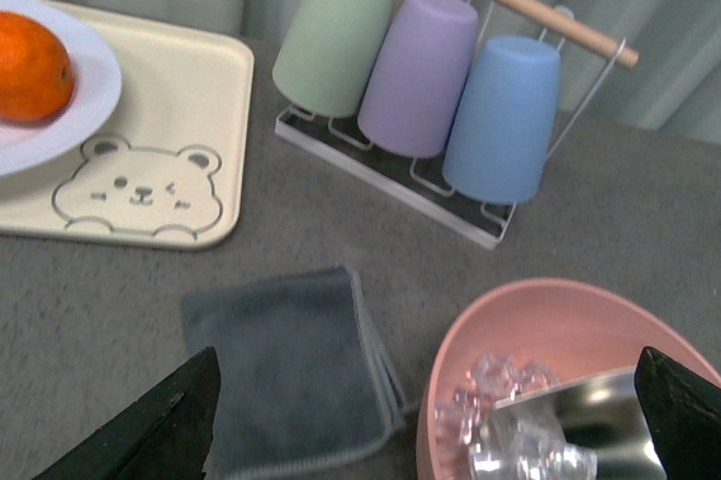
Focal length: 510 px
For a straight-on approach to the orange located at (20, 69), what lateral and vertical repositioning does the gripper need first?
A. 24.8 cm to the left, then 0.5 cm up B. 24.8 cm to the right, then 0.5 cm up
Answer:
A.
Does the end effector need a leftward or rightward shift to align with the plate located at (3, 148)?
A. left B. right
Answer:
A.
Which way is the pink bowl located at (572, 326) from the fingertips, left or right, and how far?
A. 12.0 cm to the right B. 12.0 cm to the left
Answer:
A.
What's the approach distance from the fingertips to the pink bowl located at (572, 326)?
A. 28.5 cm B. 69.7 cm C. 18.2 cm D. 44.6 cm
Answer:
C.
What distance along the pointing axis separates the jaws from the plate located at (3, 148)?
A. 117.3 cm B. 25.8 cm C. 55.0 cm
Answer:
B.
